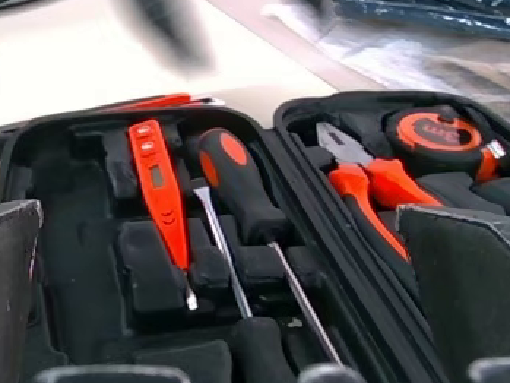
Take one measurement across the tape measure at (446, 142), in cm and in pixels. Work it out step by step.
Physical size ~ 5.9 cm
Endpoints: (388, 137), (501, 147)
Size in pixels = sqrt((501 - 388)**2 + (147 - 137)**2) = 113 px
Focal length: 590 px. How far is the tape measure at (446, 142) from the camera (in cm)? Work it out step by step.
Distance from the camera = focal length * physical size / size in pixels = 590 * 5.9 / 113 = 30.8 cm
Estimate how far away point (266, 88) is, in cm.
42.4
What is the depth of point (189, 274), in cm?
23.6
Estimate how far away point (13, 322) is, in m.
0.084
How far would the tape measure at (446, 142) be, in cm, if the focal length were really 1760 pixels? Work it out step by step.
Distance from the camera = focal length * physical size / size in pixels = 1760 * 5.9 / 113 = 91.9 cm
